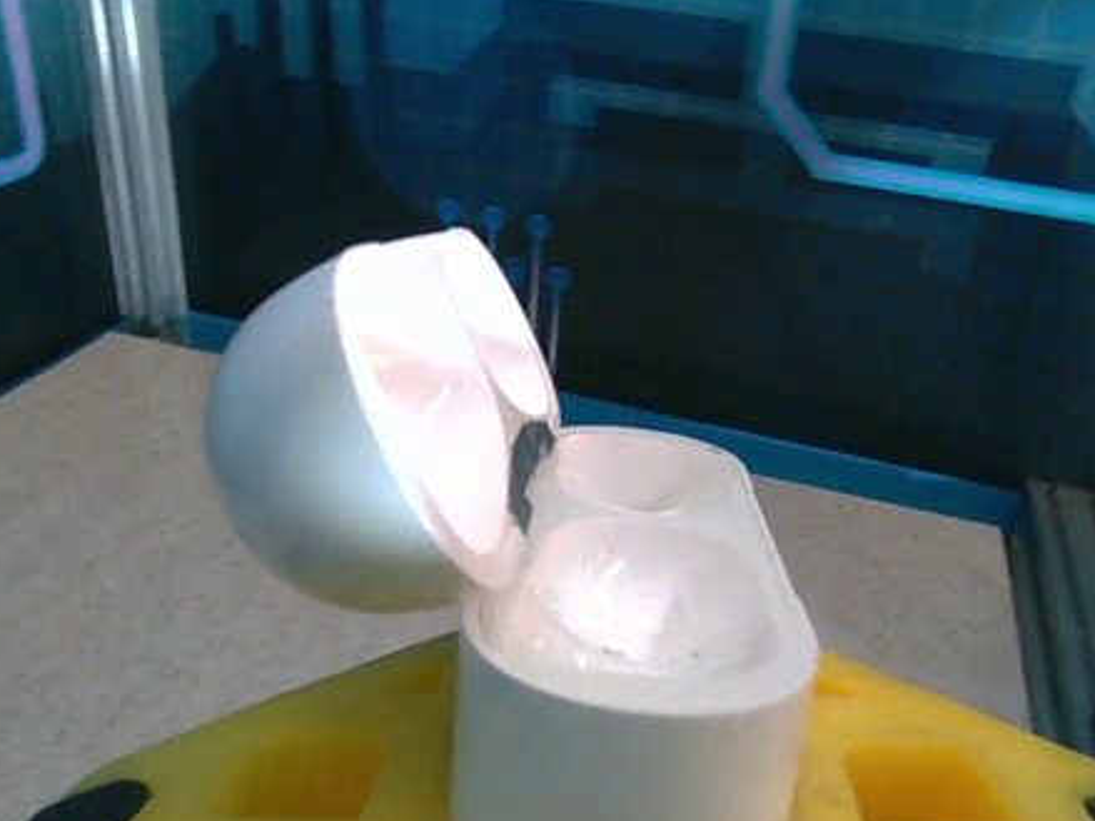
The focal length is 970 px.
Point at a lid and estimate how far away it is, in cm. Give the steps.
Position in the image: (380, 422)
Endpoints: (318, 267), (451, 598)
Apparent span = √((451 − 318)² + (598 − 267)²) = 357 px
Physical span ≈ 2.4 cm
Depth = focal length × physical span ÷ apparent span = 970 × 2.4 ÷ 357 = 6.5 cm
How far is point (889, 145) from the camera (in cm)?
63.4
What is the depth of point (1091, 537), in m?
0.64
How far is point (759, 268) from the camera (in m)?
0.69
